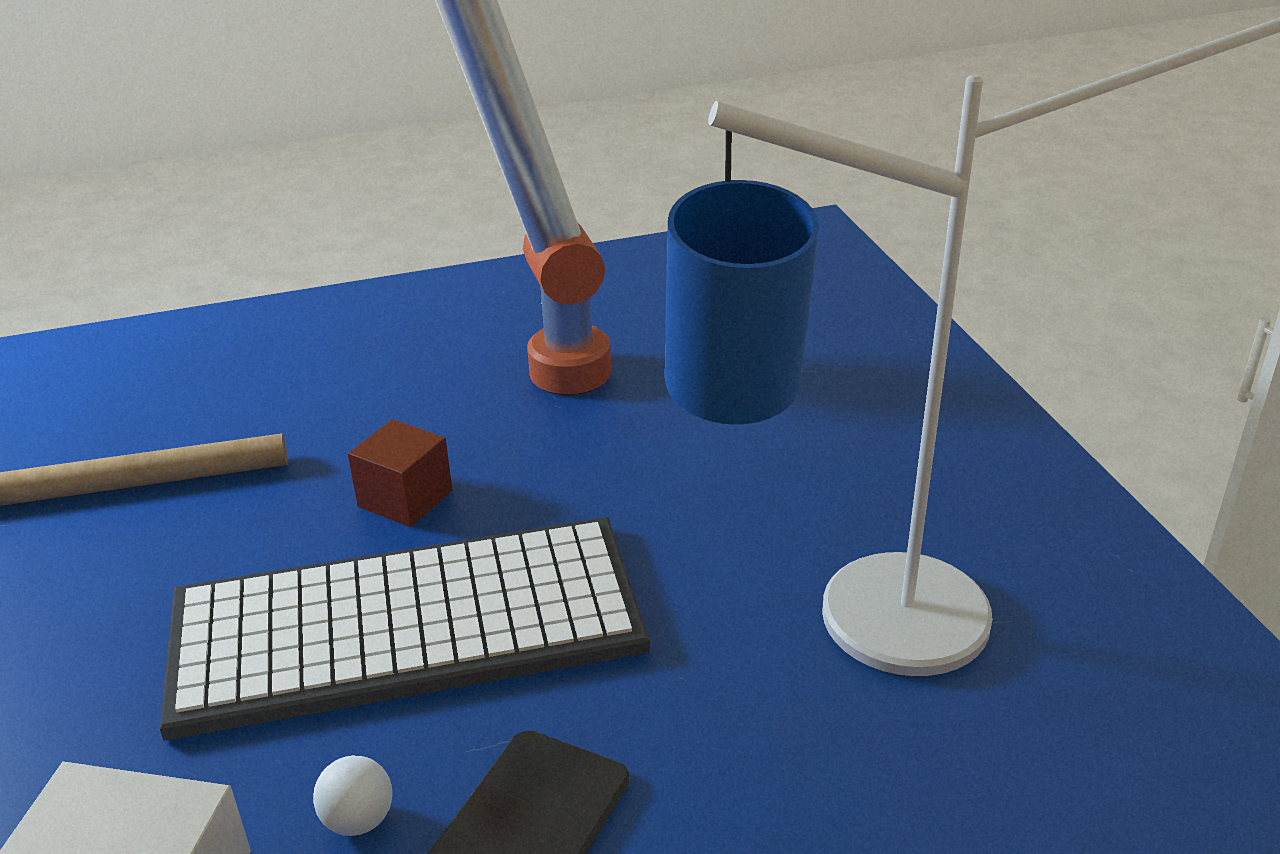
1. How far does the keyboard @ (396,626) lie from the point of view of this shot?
~83 cm
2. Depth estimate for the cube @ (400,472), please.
~91 cm
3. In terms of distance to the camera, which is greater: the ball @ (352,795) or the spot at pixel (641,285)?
The spot at pixel (641,285)
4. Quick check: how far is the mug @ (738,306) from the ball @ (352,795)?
~33 cm
